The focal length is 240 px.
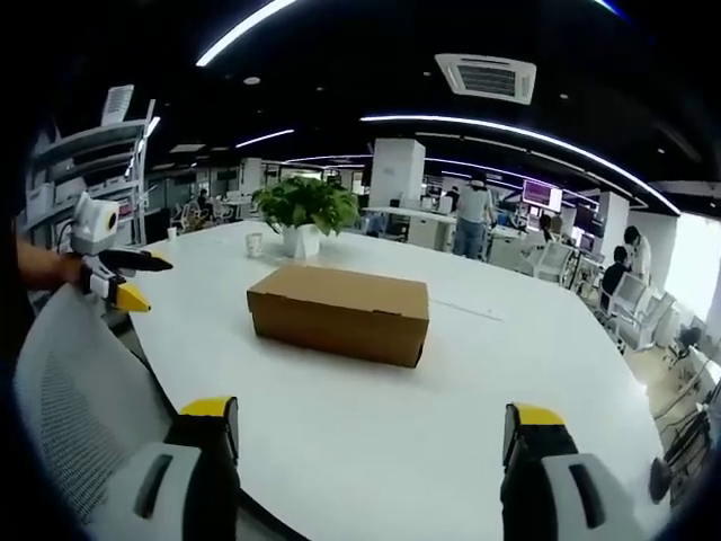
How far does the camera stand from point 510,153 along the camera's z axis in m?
4.370

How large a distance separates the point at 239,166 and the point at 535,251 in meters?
7.327

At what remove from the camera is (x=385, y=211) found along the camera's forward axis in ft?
12.128

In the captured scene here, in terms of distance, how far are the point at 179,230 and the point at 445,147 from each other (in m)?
6.573

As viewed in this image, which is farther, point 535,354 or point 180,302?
point 180,302

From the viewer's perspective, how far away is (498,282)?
812 millimetres

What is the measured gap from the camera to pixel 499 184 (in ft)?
17.347

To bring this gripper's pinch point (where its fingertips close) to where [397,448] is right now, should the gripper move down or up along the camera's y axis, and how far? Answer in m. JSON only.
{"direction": "down", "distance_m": 0.122}

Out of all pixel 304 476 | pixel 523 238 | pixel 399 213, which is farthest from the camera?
pixel 399 213

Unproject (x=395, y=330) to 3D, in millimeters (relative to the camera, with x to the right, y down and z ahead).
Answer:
(36, 55, 340)

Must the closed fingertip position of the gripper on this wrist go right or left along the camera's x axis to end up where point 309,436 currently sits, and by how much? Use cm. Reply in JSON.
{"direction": "left", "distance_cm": 8.3}

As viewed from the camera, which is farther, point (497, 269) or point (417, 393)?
point (497, 269)

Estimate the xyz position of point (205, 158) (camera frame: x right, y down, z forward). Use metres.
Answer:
(-4.660, -3.786, 4.677)

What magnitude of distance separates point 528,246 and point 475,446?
2859 millimetres

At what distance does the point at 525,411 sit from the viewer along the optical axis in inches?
3.05

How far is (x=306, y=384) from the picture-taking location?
309 millimetres

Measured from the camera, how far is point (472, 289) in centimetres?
71.2

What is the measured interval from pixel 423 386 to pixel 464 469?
0.146 meters

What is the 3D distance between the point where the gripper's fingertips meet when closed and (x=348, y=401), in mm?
190

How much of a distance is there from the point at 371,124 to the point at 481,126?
238.1cm

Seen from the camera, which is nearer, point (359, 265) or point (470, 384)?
point (470, 384)

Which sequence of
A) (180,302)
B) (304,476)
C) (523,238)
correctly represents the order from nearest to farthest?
(304,476)
(180,302)
(523,238)

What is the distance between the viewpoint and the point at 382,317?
0.334m

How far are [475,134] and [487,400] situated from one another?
5.616m

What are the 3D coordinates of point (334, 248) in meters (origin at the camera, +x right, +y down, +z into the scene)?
(-0.161, -0.191, 1.011)

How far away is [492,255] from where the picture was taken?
9.523 ft

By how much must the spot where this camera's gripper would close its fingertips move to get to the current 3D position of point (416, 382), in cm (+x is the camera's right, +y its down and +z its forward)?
(5.6, 7.9, 20.5)
